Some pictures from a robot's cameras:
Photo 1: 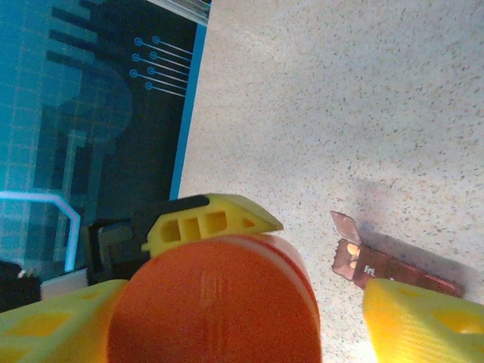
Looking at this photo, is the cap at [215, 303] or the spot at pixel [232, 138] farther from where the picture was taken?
The spot at pixel [232, 138].
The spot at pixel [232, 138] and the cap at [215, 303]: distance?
Approximately 0.497m.
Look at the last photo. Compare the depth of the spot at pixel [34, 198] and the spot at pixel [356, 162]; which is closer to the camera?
The spot at pixel [356, 162].
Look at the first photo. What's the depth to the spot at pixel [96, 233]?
Approximately 0.157m.
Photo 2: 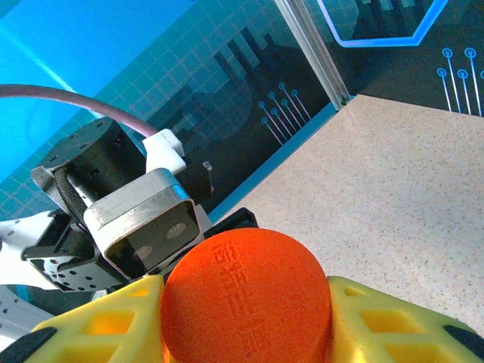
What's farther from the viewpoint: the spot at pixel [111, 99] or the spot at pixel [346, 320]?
The spot at pixel [111, 99].
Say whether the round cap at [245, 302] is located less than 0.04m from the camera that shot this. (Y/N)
N.
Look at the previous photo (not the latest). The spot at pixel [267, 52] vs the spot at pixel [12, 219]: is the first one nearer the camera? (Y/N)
Y.
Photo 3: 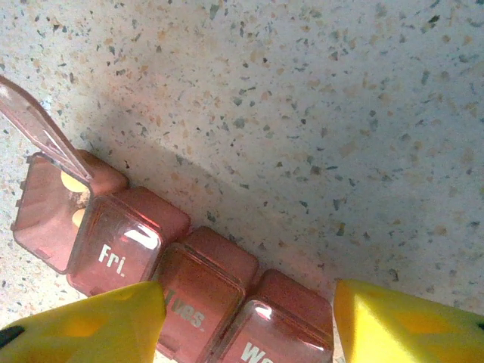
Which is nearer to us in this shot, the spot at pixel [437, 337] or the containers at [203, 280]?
The spot at pixel [437, 337].
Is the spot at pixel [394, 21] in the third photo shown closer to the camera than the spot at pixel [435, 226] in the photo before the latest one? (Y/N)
Y.
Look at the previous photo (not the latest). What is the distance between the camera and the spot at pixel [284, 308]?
Approximately 0.075m.
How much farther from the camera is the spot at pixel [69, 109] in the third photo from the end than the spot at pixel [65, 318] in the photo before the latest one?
0.562m.
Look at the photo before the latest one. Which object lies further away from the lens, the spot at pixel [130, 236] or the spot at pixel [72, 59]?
The spot at pixel [72, 59].
